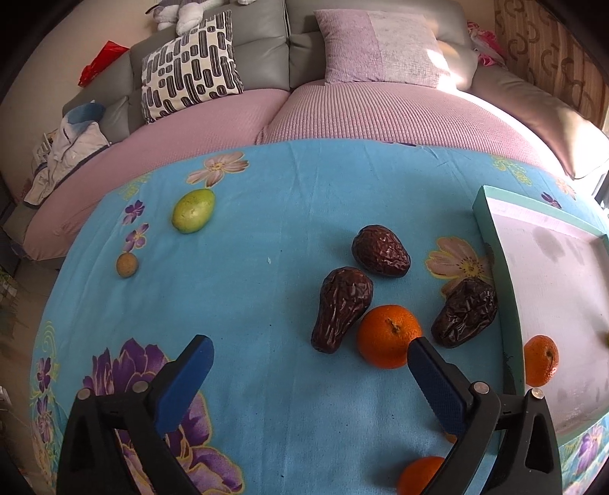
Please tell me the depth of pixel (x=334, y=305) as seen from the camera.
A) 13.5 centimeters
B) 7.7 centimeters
A
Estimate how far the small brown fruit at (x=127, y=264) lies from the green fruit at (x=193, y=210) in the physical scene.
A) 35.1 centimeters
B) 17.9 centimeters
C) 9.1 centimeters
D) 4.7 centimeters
C
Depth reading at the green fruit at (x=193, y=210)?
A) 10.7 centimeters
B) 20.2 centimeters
B
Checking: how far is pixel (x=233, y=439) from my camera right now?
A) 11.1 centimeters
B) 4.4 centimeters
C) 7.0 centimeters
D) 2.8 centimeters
A
